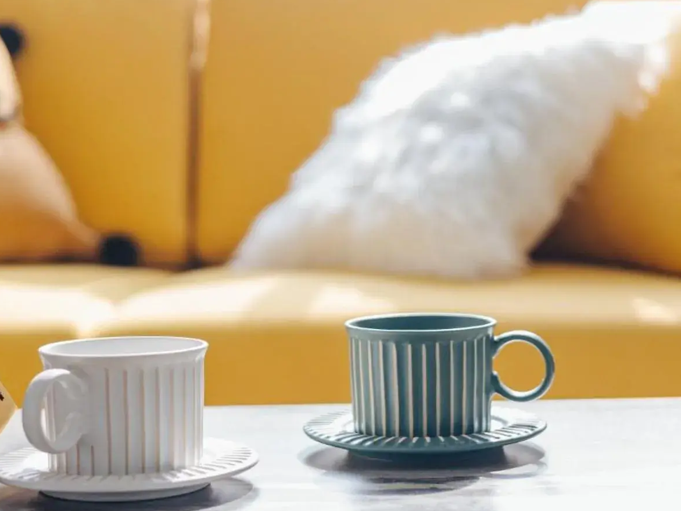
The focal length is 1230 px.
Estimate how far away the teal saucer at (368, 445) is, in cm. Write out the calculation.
Edge pixels: (303, 432), (545, 429)
Actual span: about 16.1 cm
Span in pixels = sqrt((545 - 303)^2 + (432 - 429)^2) = 242 px
Distance from the camera = focal length * actual span / span in pixels = 1230 * 16.1 / 242 = 81.8 cm
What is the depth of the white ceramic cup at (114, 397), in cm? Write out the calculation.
Edge pixels: (22, 406), (204, 405)
Actual span: about 11.0 cm
Span in pixels = sqrt((204 - 22)^2 + (406 - 405)^2) = 182 px
Distance from the camera = focal length * actual span / span in pixels = 1230 * 11.0 / 182 = 74.3 cm
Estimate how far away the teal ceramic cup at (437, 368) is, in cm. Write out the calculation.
Edge pixels: (349, 372), (555, 372)
Actual span: about 13.7 cm
Span in pixels = 555 - 349 = 206 px
Distance from the camera = focal length * actual span / span in pixels = 1230 * 13.7 / 206 = 81.8 cm
